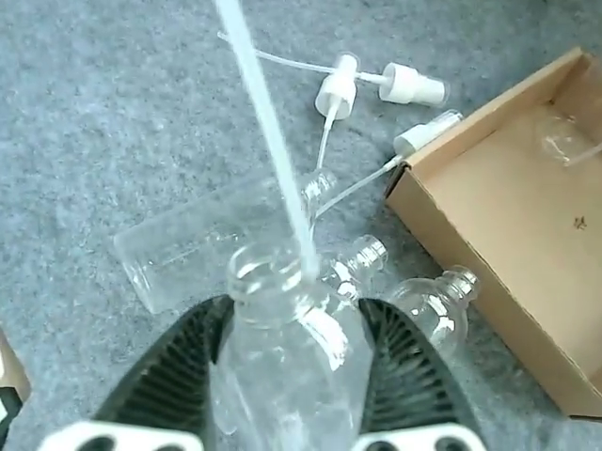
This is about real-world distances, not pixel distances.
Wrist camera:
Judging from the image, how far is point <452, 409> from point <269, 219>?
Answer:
16.8cm
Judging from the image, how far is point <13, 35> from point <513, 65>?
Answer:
33.3cm
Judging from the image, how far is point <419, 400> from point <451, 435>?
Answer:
1.0cm
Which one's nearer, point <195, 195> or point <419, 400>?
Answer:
point <419, 400>
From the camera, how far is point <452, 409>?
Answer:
8.1cm
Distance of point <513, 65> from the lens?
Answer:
30.0cm
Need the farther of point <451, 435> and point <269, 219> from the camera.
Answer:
point <269, 219>
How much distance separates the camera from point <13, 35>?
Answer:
26.7cm
